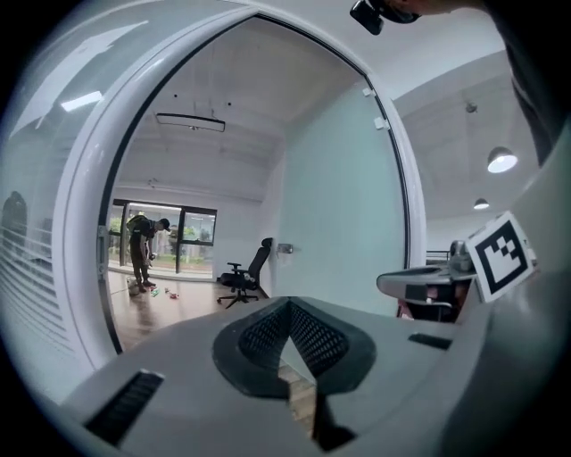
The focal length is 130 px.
Distance (the door at 343,223, the surface at 318,107) ... 1.1 m
camera depth of the door at 343,223 ... 0.7 m
the surface at 253,246 observed depth ... 3.5 m
the surface at 359,137 camera range ... 0.7 m
dist the surface at 218,121 to the surface at 253,246 ... 2.8 m
